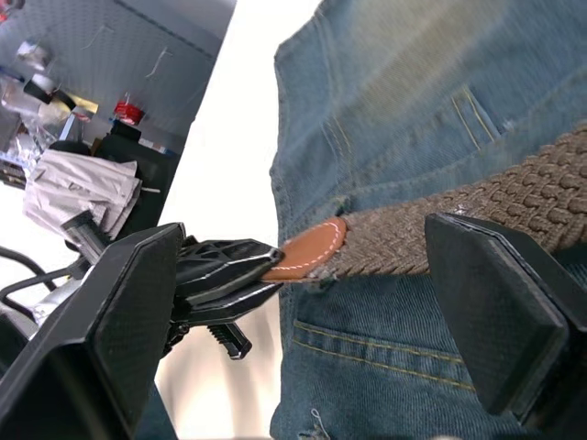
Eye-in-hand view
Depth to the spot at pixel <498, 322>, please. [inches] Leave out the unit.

2.7

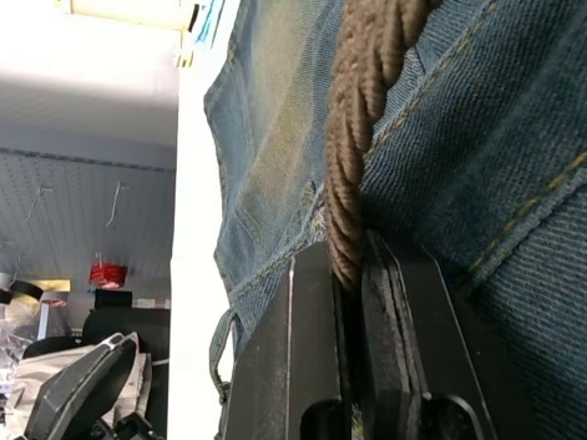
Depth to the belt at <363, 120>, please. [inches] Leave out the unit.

2.8

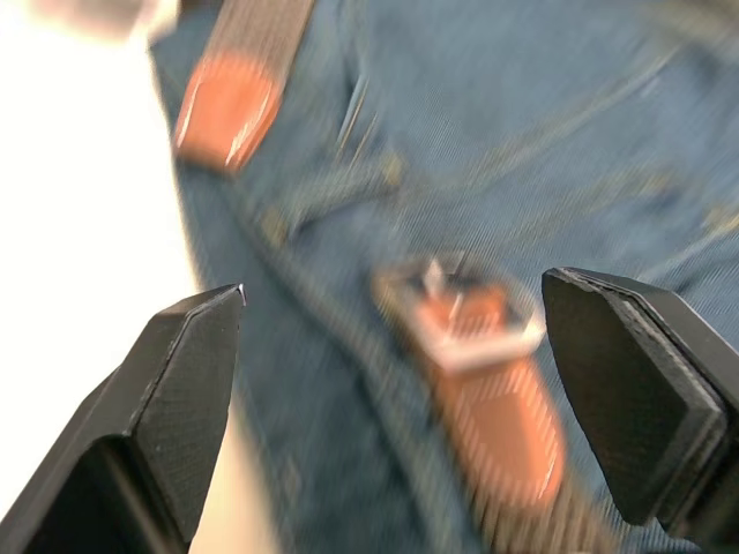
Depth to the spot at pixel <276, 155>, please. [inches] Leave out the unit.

7.2

